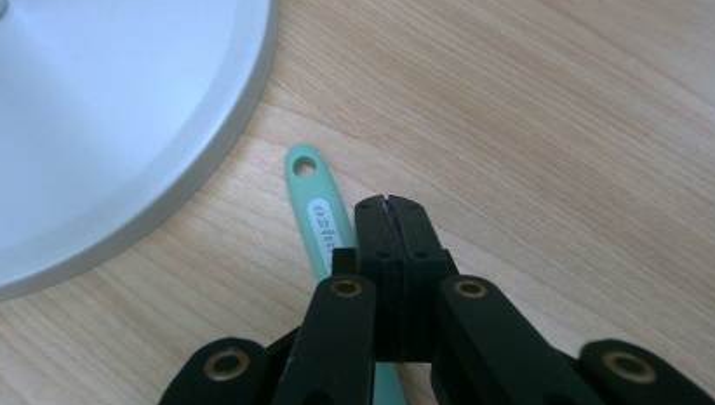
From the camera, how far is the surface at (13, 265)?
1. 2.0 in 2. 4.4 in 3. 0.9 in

2

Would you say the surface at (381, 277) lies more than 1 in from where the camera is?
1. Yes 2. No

1

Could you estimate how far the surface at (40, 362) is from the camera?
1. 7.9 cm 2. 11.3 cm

2

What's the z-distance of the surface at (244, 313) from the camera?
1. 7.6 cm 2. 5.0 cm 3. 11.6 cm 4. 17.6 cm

3

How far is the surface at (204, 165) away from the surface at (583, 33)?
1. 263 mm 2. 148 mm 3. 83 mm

2

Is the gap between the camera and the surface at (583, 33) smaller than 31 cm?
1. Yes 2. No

1

